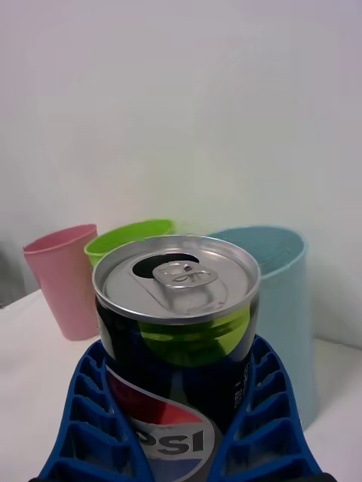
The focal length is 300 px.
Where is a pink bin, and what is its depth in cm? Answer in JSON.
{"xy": [62, 268], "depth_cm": 58.8}
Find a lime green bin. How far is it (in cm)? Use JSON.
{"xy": [133, 233], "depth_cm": 59.9}
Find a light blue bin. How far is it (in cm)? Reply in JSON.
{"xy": [283, 315], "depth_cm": 28.7}
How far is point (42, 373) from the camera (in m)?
0.579
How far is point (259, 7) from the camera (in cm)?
36.1
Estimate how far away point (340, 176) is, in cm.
36.6
